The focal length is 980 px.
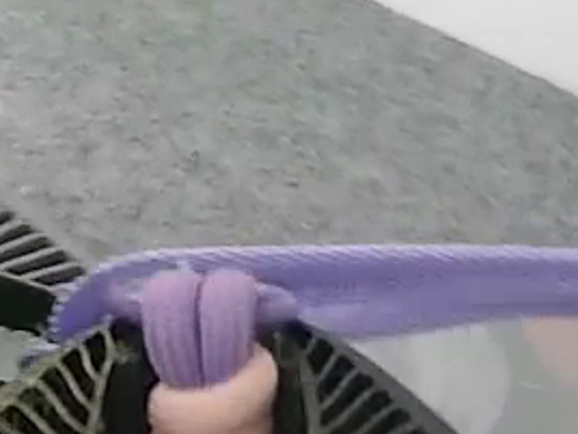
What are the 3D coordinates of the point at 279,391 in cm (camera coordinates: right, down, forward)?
(-0.1, 2.2, 12.7)

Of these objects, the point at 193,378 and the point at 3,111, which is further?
the point at 3,111

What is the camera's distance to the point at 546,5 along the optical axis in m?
0.574

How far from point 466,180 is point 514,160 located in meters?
0.034

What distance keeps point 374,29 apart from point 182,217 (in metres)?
0.209

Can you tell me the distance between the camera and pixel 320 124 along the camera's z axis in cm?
50.0

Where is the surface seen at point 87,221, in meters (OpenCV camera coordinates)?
(-0.087, 0.002, 0.422)

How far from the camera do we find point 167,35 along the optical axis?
54.1 centimetres

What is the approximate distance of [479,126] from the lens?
0.521 m

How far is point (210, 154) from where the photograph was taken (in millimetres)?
468

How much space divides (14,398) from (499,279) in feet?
0.245

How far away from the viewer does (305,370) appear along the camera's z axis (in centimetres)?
12.0

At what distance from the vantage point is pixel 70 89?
490 mm

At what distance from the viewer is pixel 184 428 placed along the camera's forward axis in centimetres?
12.3

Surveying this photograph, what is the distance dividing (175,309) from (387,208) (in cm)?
33.7

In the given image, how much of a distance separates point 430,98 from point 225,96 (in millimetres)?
114

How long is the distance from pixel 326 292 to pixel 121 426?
0.115 feet

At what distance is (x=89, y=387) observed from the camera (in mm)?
120

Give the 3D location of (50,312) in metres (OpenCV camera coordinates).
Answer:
(-0.044, 0.017, 0.181)
